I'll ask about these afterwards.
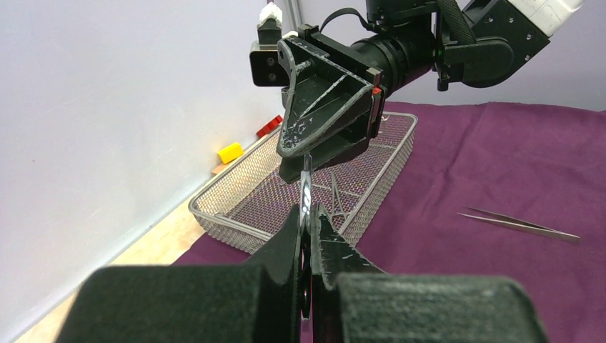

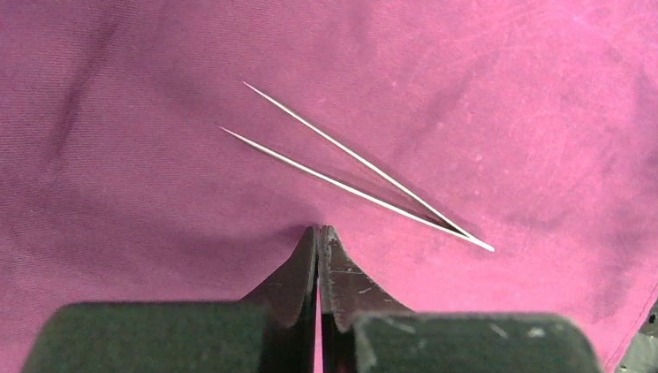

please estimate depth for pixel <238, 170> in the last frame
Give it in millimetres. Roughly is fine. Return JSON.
{"result_mm": 137}
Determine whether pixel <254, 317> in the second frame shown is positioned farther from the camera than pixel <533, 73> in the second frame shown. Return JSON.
{"result": false}
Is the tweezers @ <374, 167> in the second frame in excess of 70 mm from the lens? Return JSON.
{"result": true}
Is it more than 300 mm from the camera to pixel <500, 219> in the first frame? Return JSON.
{"result": true}
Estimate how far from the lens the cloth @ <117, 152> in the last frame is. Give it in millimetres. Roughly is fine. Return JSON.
{"result_mm": 121}
